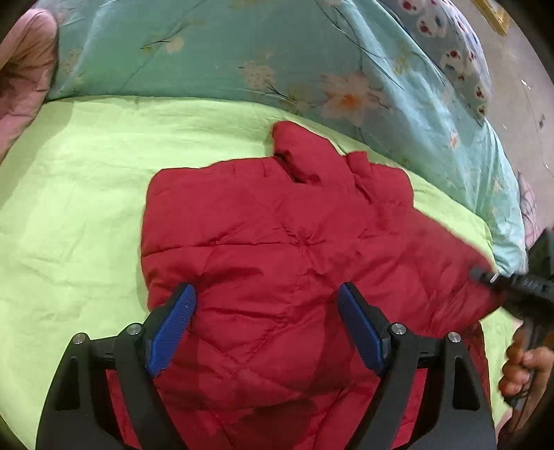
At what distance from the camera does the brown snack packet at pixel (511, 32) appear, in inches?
I don't see a brown snack packet.

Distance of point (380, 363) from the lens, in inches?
roughly 2.5 inches

